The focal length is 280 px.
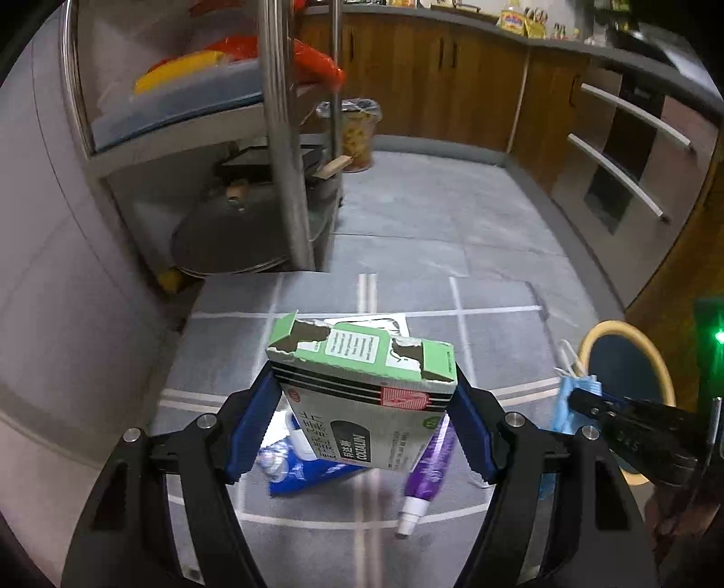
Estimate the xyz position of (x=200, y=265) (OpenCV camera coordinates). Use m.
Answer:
(-0.269, -0.054, 0.417)

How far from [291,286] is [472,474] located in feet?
1.069

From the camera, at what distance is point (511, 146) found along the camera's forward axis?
1158 millimetres

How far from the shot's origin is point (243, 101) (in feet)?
0.726

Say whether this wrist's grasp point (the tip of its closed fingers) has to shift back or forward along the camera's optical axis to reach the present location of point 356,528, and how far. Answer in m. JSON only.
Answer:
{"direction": "forward", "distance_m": 0.061}

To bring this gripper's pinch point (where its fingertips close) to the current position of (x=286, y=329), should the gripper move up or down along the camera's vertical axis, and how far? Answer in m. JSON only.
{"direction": "up", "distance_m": 0.022}

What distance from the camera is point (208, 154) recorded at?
0.665 metres

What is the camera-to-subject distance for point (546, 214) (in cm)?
93.1

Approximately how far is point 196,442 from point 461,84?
4.844 feet

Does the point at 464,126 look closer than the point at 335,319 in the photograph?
No

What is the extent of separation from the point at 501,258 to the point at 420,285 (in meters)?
0.549

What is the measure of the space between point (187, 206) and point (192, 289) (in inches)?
13.84

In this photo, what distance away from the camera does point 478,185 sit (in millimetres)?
1105

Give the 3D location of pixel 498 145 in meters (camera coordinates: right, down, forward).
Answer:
(0.746, -0.804, 1.189)

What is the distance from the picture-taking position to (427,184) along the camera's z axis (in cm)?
107.4

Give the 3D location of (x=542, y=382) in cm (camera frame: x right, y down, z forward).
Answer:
(23.1, 10.8, 28.2)

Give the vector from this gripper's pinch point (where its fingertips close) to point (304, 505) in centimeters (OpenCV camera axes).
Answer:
(-5.1, 16.1, 7.5)

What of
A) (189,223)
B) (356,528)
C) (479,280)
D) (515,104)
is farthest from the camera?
(515,104)

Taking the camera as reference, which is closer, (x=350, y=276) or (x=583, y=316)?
(x=350, y=276)

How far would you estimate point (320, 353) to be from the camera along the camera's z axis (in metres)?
0.099

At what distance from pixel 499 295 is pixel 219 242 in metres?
0.478

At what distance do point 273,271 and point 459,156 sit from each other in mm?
1292

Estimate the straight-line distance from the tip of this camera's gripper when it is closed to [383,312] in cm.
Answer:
22.8

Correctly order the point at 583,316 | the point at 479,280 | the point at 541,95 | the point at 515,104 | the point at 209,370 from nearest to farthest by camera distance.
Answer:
the point at 209,370
the point at 479,280
the point at 583,316
the point at 541,95
the point at 515,104

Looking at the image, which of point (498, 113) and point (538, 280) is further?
point (498, 113)

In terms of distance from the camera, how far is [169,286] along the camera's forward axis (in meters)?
0.400

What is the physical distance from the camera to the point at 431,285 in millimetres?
386
